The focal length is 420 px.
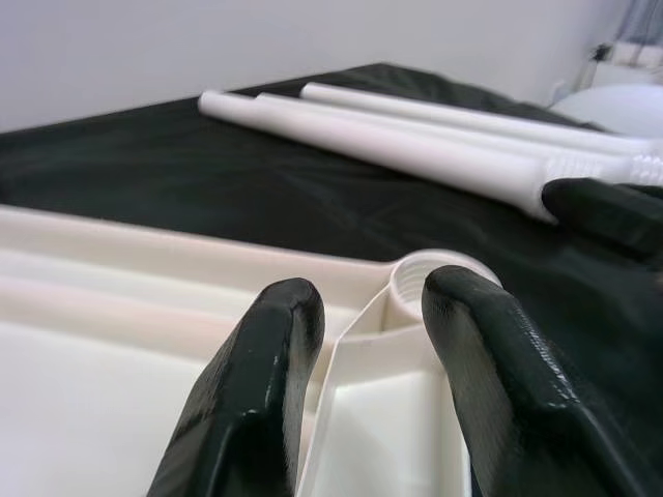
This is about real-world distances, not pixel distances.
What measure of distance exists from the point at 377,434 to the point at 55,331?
0.507 ft

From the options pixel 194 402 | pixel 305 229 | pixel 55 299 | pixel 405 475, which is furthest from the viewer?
pixel 305 229

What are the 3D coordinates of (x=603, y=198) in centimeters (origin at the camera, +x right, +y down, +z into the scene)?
(13.8, -2.6, 21.6)

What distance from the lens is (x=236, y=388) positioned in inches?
2.39

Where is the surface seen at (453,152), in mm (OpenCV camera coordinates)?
(96, -78, 343)

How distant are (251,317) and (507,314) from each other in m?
0.044

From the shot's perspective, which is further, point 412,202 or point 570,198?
point 412,202

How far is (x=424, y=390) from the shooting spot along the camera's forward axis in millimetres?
174

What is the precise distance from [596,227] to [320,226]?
16.9 cm

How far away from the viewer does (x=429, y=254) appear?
0.200m

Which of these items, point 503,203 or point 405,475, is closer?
point 405,475

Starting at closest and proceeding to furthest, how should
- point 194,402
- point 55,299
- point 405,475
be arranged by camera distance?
point 194,402, point 405,475, point 55,299

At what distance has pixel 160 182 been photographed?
0.341 m

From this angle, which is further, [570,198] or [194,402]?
[570,198]

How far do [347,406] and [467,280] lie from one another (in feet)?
0.344

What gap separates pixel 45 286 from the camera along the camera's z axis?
0.711ft

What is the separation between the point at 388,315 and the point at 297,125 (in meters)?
0.270

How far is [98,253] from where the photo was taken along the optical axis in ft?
0.771

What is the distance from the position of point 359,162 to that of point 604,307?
0.227 m

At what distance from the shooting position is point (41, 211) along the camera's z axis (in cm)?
29.6

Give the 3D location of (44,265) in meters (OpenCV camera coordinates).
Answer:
(-0.163, 0.009, 0.234)

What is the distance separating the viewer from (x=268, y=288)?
0.090 metres

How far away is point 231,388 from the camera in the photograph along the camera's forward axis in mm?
61
